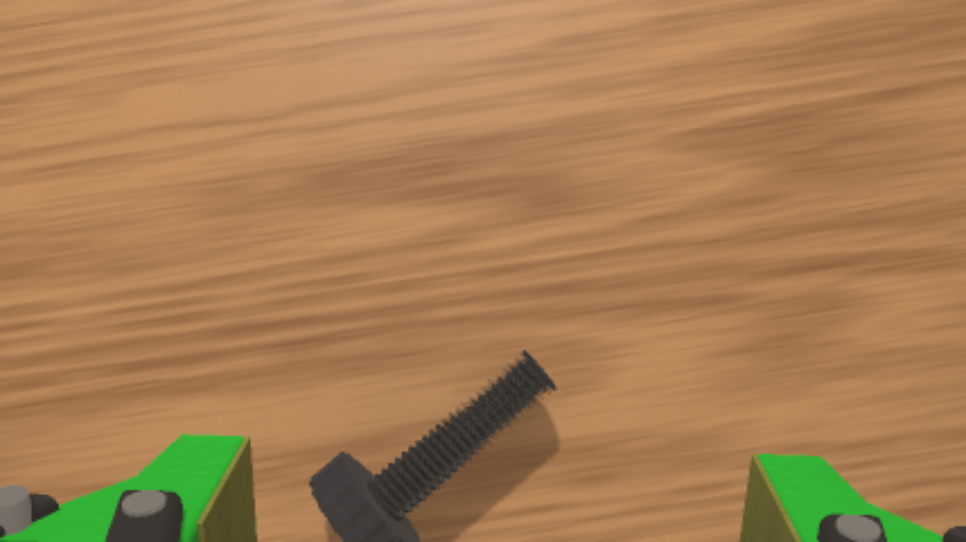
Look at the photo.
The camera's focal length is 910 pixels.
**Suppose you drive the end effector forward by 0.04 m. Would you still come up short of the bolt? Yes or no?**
Yes.

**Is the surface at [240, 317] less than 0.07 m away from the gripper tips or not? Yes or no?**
No.

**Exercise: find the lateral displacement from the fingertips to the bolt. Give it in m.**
0.018 left

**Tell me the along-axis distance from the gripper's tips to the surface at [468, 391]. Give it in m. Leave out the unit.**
0.091

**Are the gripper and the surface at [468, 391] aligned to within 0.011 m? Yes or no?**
No.

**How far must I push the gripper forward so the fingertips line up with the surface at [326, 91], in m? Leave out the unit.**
0.120

